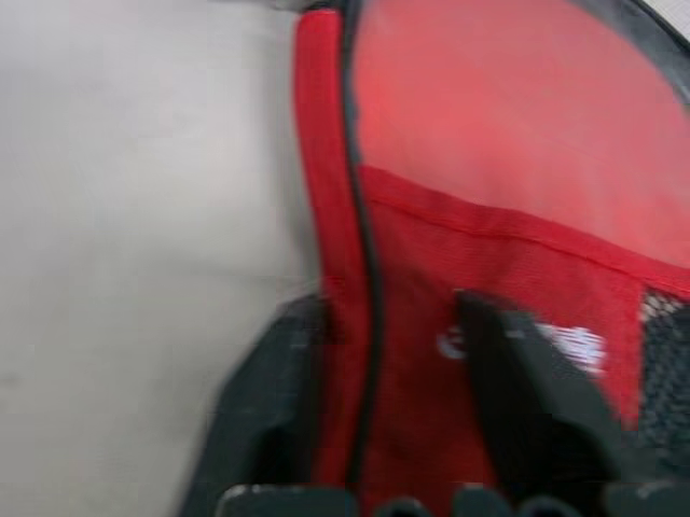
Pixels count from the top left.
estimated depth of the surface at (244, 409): 6.4 cm
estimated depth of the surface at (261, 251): 11.5 cm
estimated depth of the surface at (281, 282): 11.5 cm
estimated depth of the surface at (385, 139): 11.8 cm
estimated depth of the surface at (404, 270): 10.4 cm
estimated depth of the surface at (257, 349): 7.4 cm
